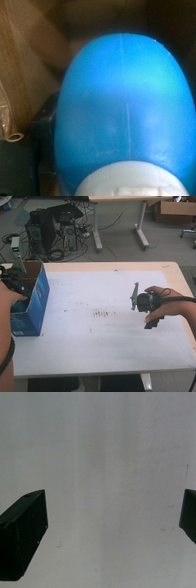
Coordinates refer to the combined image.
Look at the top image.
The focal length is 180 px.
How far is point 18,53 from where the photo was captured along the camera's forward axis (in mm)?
78

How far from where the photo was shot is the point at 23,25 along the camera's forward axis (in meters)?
0.09

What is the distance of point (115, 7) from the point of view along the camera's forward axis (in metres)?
0.20

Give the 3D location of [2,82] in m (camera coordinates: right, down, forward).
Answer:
(-0.035, -0.006, 0.065)

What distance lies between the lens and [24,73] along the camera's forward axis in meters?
0.08

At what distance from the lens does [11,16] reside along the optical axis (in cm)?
7.6

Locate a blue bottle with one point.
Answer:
(126, 113)

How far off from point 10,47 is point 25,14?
28 mm

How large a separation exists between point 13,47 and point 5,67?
0.040 feet

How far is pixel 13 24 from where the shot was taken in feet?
0.25

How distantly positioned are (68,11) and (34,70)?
0.13m

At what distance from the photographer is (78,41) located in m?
0.21

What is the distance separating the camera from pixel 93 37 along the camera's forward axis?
20.7cm

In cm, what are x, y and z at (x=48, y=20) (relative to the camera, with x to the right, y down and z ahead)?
(-3.7, -5.7, 13.1)
